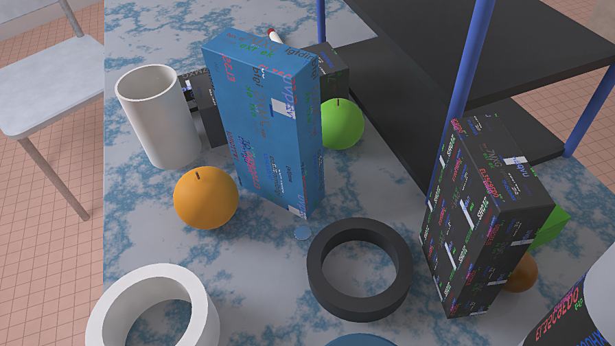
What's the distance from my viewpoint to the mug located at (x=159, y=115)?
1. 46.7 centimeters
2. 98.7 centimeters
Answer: 1
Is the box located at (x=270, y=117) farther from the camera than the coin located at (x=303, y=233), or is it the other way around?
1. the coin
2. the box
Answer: 1
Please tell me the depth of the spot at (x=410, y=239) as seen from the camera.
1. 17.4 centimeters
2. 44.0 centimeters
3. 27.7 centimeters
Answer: 2
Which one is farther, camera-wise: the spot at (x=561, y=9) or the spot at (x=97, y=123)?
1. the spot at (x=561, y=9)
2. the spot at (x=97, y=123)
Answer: 1
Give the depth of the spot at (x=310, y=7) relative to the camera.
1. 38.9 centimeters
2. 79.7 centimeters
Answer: 2
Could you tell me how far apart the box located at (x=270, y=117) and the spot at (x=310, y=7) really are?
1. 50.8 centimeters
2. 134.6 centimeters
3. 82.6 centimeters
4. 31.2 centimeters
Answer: 1
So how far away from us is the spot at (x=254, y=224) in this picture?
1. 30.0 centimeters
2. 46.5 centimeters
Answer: 2
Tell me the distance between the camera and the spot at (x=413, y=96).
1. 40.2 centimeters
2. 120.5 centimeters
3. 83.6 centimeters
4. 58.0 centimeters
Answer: 4
